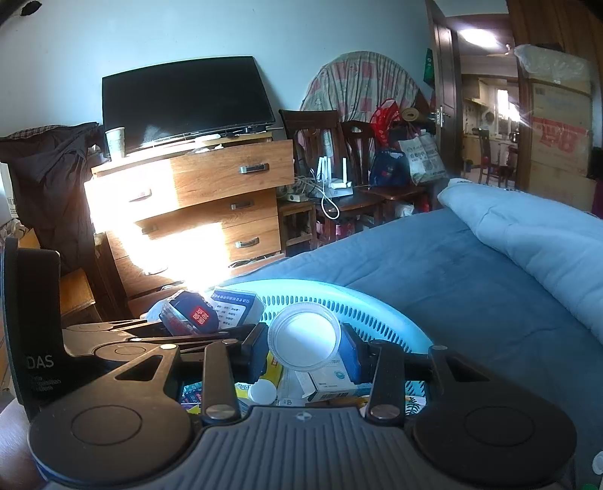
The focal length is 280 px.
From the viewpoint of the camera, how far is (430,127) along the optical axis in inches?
75.06

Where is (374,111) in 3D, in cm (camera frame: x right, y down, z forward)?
(53.0, -114.3, 187.4)

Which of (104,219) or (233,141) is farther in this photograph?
(233,141)

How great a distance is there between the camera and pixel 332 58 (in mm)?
1582

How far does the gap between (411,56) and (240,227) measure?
2163 millimetres

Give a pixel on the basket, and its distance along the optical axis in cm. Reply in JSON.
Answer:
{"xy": [377, 305], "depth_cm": 37.9}

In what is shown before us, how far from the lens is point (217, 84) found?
1.244 m

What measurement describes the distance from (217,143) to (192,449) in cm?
123.1

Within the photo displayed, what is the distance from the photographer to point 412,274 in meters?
0.662

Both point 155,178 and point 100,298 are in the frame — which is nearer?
point 155,178

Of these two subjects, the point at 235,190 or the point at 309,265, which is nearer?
the point at 309,265

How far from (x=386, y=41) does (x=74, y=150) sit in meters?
2.300

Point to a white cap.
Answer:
(263,390)

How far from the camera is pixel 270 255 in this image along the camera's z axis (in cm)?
143.9

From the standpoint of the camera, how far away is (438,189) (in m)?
1.943

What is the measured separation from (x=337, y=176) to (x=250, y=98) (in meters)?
0.695

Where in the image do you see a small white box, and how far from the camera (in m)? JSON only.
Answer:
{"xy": [335, 385], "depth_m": 0.305}

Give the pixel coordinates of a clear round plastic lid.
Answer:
[304,341]

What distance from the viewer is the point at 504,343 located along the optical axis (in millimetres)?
423

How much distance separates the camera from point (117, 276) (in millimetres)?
1099

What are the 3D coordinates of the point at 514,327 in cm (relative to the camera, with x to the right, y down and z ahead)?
(43.5, 13.3, 45.3)
